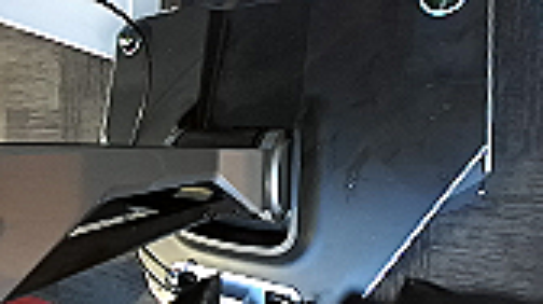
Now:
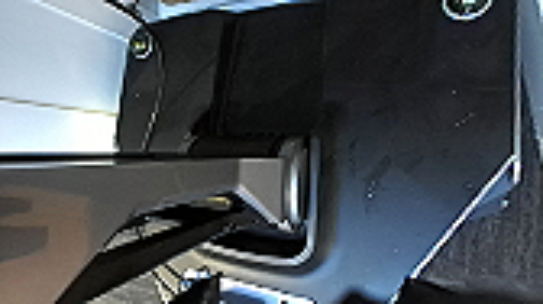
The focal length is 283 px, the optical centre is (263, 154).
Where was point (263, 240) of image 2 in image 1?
[246, 231]
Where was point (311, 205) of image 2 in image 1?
[293, 196]
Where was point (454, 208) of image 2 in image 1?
[428, 198]
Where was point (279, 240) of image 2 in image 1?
[264, 232]
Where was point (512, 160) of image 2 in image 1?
[483, 150]
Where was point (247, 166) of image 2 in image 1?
[226, 156]
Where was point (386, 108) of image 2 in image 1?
[365, 101]
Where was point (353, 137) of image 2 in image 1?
[334, 130]
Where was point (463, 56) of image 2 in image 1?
[439, 51]
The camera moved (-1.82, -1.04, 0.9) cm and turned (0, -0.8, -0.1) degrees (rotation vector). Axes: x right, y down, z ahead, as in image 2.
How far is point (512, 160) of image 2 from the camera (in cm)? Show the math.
In image 1: (483, 150)
Lens distortion: small
Without the rotation = (483, 150) rotated by (0, 0.8, 0.1) degrees = (489, 150)
Disparity in x = 489 - 512 = -23 px
Pixels from centre = 489 - 263 = 226 px
Depth = (focal length * move right - pixels from centre * move ahead) / disparity = (283 * (-1.82) - 226 * 0.9) / (-23) = (-515.06 - 203.4) / (-23) = -718.46 / (-23) = 31.2 cm
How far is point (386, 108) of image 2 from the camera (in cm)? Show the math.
In image 1: (365, 101)
Lens distortion: small
Without the rotation = (365, 101) rotated by (0, 0.8, 0.1) degrees = (370, 101)
Disparity in x = 370 - 386 = -16 px
Pixels from centre = 370 - 263 = 107 px
Depth = (focal length * move right - pixels from centre * move ahead) / disparity = (283 * (-1.82) - 107 * 0.9) / (-16) = (-515.06 - 96.3) / (-16) = -611.36 / (-16) = 38.2 cm
